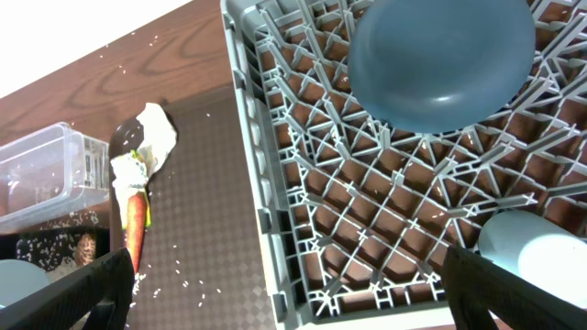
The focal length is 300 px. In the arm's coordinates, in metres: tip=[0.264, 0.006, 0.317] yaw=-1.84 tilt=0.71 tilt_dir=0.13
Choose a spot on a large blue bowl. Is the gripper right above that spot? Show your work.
Large blue bowl: at (441, 56)
Spot straight below the gripper: (368, 241)
Gap right in the image ≈ 0.090 m
Gap up in the image ≈ 0.189 m
Image right, in the arm's axes = (cos(yaw), sin(yaw)) = (cos(-1.84), sin(-1.84)) = (-0.266, -0.964)
Image up, in the arm's axes = (-sin(yaw), cos(yaw)) = (0.964, -0.266)
Move = gap right × image right + gap up × image up = 0.090 × (-0.266, -0.964) + 0.189 × (0.964, -0.266) = (0.158, -0.137) m
Goal = tip + move = (0.264, 0.006) + (0.158, -0.137) = (0.422, -0.131) m
Distance to move = √(0.158² + (-0.137)²) = 0.209 m
Lined up (within 0.02 m)? 0.209 ≥ 0.02, so no
